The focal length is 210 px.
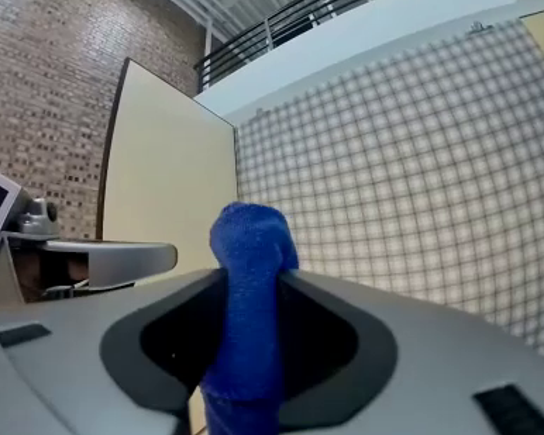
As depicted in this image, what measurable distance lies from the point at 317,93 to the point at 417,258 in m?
0.947

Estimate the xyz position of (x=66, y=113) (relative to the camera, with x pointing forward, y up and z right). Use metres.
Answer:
(1.373, 0.896, -2.016)

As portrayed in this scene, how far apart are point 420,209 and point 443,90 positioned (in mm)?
542

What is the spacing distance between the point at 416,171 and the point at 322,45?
5.248ft

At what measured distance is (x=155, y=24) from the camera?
82.93 inches

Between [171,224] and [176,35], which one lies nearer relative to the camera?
[171,224]

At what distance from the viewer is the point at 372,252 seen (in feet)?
3.022

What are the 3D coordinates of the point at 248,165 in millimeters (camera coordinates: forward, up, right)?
(1315, 327, -147)

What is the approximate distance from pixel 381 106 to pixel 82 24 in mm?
3221

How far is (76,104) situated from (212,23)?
330.5 cm

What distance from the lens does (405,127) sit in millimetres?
812

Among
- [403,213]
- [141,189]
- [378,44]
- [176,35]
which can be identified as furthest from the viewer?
[176,35]

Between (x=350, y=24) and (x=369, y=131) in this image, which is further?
(x=350, y=24)

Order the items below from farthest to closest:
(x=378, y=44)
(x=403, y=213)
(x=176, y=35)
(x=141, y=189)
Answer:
(x=176, y=35) → (x=378, y=44) → (x=403, y=213) → (x=141, y=189)

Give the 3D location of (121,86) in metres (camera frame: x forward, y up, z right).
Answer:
(0.611, 0.487, -0.596)

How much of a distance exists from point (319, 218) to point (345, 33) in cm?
174.6

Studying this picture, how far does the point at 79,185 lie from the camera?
1567 millimetres

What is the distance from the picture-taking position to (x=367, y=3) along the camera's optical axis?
1273mm

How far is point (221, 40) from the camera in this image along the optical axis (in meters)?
3.303

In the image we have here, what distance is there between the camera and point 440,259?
0.772 meters

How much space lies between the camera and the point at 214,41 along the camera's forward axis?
3.130 m

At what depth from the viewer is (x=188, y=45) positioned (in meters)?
2.691

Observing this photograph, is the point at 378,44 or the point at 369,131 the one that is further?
the point at 378,44
